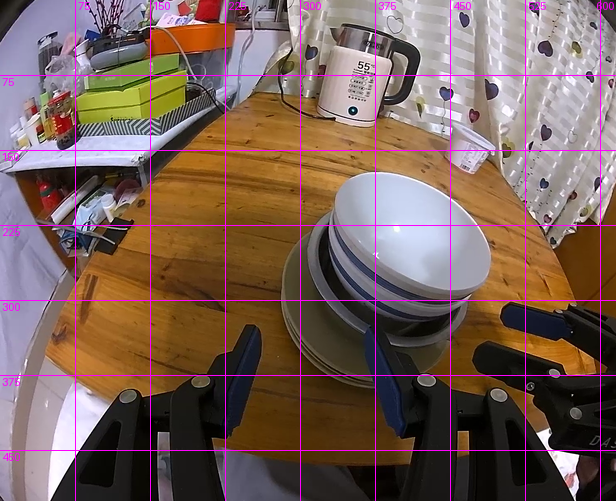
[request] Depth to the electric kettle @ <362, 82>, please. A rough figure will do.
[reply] 45cm
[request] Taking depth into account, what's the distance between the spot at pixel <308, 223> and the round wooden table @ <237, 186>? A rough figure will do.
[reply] 10cm
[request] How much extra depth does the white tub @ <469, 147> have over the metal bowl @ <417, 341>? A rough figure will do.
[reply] 31cm
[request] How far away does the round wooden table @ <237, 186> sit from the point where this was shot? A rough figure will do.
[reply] 30cm
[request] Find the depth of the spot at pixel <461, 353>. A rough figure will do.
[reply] 20cm
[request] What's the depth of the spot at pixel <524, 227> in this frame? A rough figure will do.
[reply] 40cm
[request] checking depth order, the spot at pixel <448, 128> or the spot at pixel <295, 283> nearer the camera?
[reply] The spot at pixel <295, 283>
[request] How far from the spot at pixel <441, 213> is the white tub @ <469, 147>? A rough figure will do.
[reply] 42cm
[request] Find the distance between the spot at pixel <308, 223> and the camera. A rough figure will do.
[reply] 28cm
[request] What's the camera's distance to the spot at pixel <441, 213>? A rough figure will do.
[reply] 18cm
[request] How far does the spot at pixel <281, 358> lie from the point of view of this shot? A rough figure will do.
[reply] 18cm
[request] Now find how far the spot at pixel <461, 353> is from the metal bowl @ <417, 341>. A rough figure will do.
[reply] 11cm
